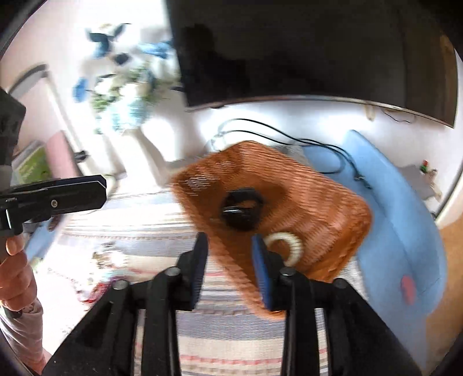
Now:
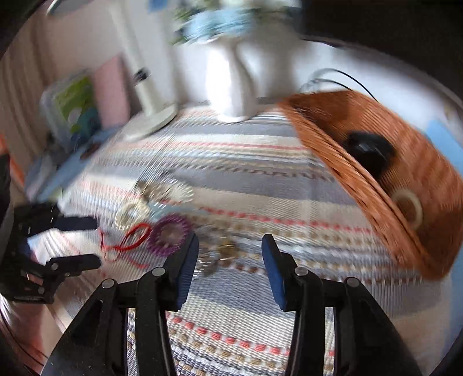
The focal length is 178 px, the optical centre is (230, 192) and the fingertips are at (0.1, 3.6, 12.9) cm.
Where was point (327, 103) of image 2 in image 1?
[218, 164]
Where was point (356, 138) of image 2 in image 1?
[234, 195]
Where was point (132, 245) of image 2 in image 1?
[98, 298]
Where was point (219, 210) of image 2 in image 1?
[144, 271]
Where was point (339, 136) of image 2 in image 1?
[222, 197]
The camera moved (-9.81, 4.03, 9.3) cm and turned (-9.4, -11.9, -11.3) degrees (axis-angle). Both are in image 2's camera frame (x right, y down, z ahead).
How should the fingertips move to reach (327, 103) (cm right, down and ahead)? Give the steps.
In image 1: (218, 164)
Lens distortion: too large to triangulate
Estimated depth ≈ 23.7 cm
Right of the camera ≈ 16.0 cm
Down from the camera ≈ -14.7 cm
Offset = (right, down, depth) - fingertips = (16.0, -14.7, 23.7) - (0.1, 3.6, 12.9) = (15.9, -18.3, 10.8) cm
Between the fingers? no
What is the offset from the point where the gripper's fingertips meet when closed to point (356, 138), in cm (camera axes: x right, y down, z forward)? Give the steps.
In image 1: (234, 195)
Lens distortion: too large to triangulate
Estimated depth ≈ 17.4 cm
Right of the camera ≈ 15.7 cm
Down from the camera ≈ -6.8 cm
Offset = (right, down, depth) - fingertips = (15.7, -6.8, 17.4) - (0.1, 3.6, 12.9) = (15.6, -10.4, 4.5) cm
Between the fingers? no
